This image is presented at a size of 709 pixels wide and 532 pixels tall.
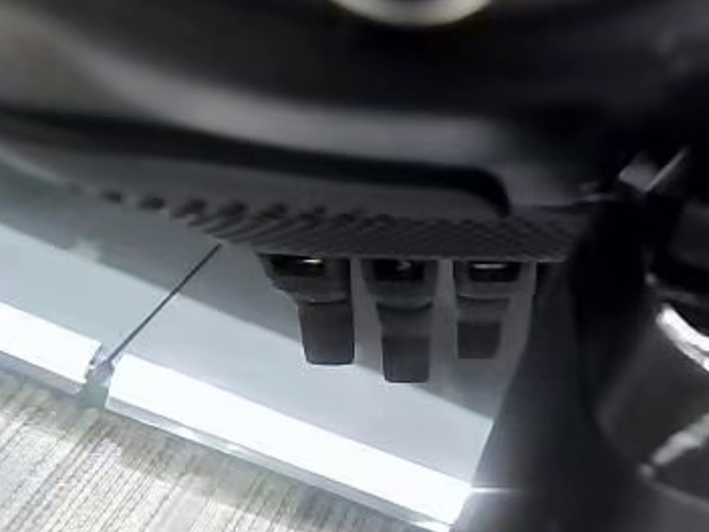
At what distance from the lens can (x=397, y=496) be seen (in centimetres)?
46.7

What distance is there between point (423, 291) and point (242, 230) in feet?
0.13

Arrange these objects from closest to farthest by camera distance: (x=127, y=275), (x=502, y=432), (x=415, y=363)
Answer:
(x=502, y=432)
(x=415, y=363)
(x=127, y=275)

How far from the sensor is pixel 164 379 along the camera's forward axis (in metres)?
0.52

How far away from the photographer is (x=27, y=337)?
553 millimetres

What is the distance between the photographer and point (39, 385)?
0.65 m

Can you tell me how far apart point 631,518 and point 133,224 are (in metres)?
0.62

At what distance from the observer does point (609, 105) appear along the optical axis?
0.05 m

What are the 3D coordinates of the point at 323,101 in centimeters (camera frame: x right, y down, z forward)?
(-0.2, -1.4, 5.7)

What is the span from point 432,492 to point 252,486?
0.21 m

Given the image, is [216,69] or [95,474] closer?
[216,69]

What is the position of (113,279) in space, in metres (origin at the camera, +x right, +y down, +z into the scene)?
(-0.203, 0.016, 0.584)

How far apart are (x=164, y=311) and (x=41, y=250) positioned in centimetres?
12.2

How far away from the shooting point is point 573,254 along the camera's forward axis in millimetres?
64

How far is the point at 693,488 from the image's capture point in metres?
0.05

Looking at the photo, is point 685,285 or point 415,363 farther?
point 415,363

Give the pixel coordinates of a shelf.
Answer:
[39,242]

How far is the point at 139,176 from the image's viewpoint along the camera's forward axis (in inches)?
2.73
